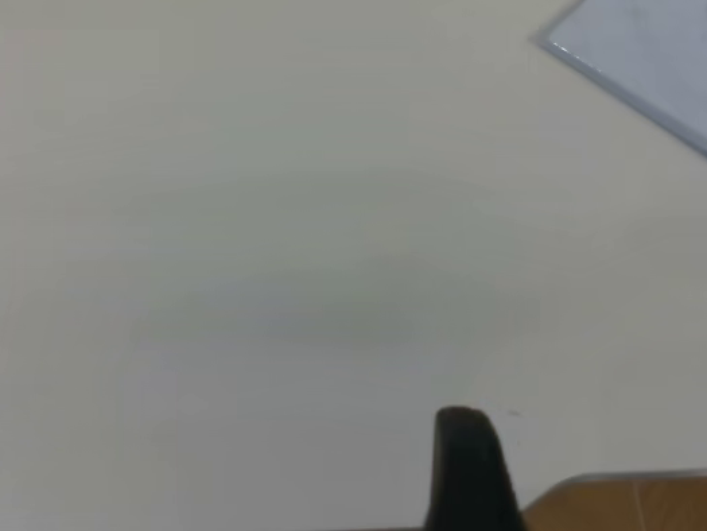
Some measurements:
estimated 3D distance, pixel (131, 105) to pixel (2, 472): 25.3 centimetres.
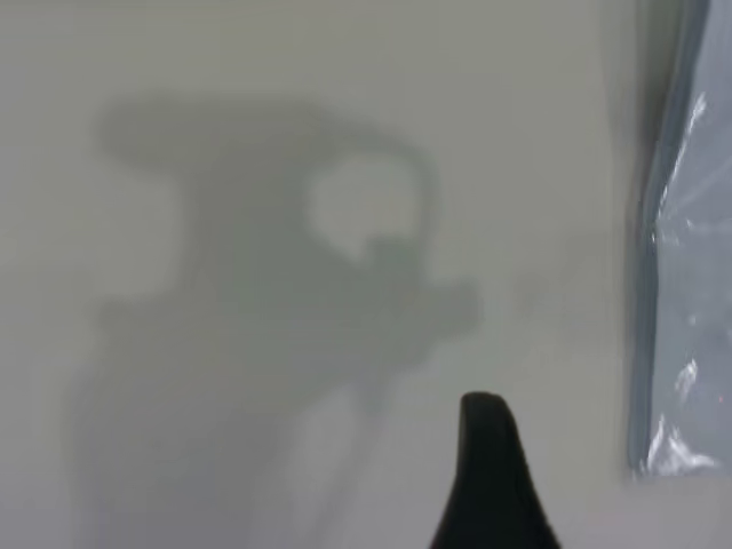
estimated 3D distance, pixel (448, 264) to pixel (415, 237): 2.0 centimetres.
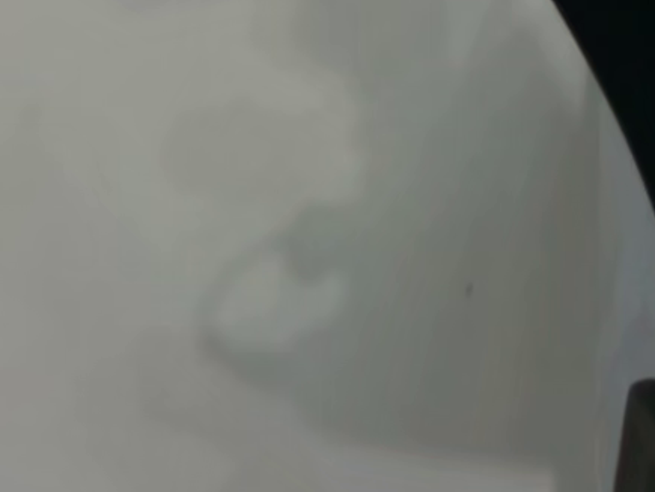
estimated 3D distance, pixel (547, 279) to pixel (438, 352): 4.2 centimetres.
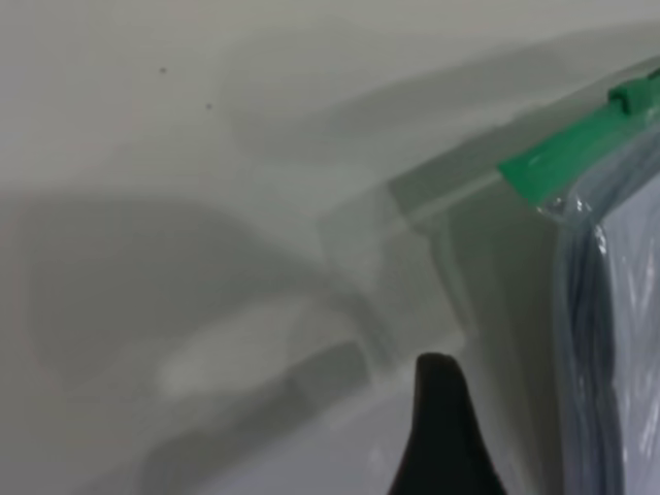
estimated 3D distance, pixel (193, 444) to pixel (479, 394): 8.1 centimetres.
